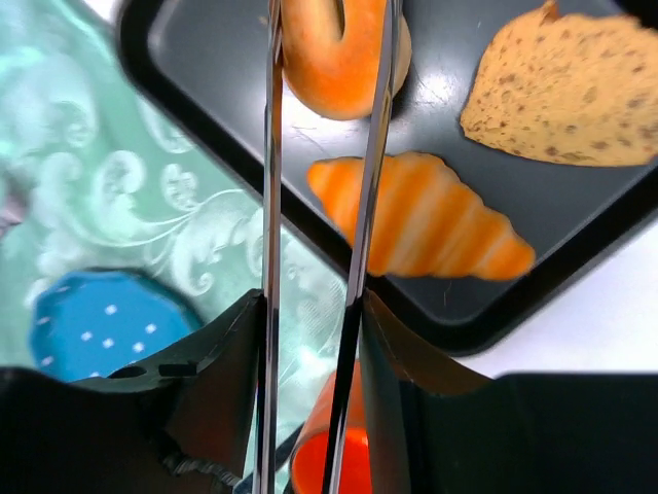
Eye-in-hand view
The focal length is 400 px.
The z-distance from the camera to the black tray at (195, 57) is 27.9 cm.
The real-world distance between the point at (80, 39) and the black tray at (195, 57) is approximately 9.3 cm.
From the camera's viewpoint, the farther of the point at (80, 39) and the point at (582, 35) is the point at (80, 39).
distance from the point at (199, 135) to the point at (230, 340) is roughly 21.9 cm
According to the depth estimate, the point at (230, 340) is 9.5 cm from the camera.
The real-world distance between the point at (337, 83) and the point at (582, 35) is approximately 13.8 cm.
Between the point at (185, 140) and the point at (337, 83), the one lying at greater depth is the point at (185, 140).
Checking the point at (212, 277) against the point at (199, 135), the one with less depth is the point at (199, 135).
